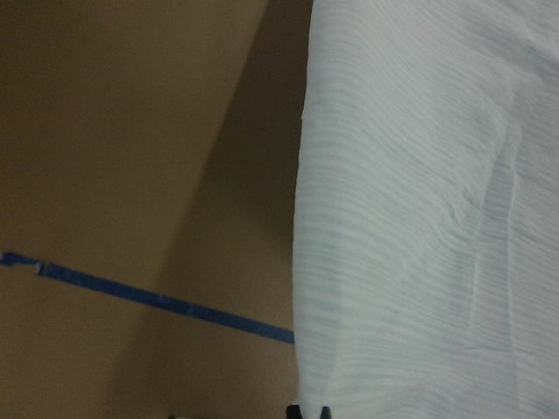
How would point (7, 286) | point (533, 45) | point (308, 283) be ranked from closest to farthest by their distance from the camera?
point (308, 283) → point (7, 286) → point (533, 45)

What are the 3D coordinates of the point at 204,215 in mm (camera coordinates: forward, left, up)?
(276, 51, -2)

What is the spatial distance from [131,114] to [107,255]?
94 mm

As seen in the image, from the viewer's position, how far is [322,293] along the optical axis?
0.719 ft

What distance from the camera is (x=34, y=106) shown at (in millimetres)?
252

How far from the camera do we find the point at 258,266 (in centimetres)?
28.7

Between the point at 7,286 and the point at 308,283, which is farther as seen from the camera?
the point at 7,286

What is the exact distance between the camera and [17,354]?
10.68 inches

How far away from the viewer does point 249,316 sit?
292 mm

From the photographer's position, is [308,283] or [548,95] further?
[548,95]

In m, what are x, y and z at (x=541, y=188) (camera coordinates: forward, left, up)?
(0.311, -0.201, 0.018)

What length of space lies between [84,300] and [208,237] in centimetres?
9.2

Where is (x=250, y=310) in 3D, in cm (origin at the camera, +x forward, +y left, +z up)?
(29.1, 2.1, -7.1)

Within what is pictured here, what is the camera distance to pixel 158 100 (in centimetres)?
26.1

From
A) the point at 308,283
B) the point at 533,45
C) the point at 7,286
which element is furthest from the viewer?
the point at 533,45

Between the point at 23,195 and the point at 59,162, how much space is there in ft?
0.102

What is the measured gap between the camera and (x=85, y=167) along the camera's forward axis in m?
0.261

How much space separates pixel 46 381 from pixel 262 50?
0.878ft

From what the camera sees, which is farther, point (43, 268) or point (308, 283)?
point (43, 268)

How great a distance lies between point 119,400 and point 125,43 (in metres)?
0.241

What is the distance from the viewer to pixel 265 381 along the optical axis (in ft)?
0.985

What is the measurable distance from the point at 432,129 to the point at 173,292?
8.48 inches

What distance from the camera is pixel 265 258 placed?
28.7 centimetres
